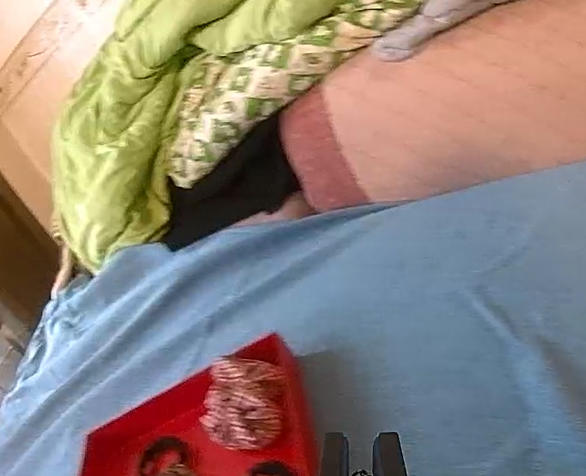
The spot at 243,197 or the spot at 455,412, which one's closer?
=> the spot at 455,412
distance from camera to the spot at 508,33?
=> 0.463 m
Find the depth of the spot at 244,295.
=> 0.546 m
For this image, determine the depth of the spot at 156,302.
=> 0.610 m
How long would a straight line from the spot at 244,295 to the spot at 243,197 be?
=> 0.224 m
